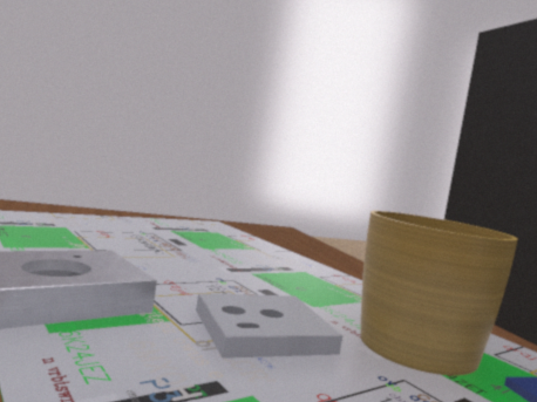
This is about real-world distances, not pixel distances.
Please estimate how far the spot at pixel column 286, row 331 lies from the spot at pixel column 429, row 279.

7.9 cm

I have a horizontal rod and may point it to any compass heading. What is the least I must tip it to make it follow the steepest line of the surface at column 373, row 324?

82°

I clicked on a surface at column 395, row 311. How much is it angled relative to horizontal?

83°

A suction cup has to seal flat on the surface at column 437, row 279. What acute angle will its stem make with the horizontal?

4°

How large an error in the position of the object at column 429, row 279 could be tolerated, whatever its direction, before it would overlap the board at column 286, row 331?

2.1 cm

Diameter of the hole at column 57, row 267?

3.5 cm

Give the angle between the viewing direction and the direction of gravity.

85°

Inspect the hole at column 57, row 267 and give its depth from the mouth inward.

0.7 cm

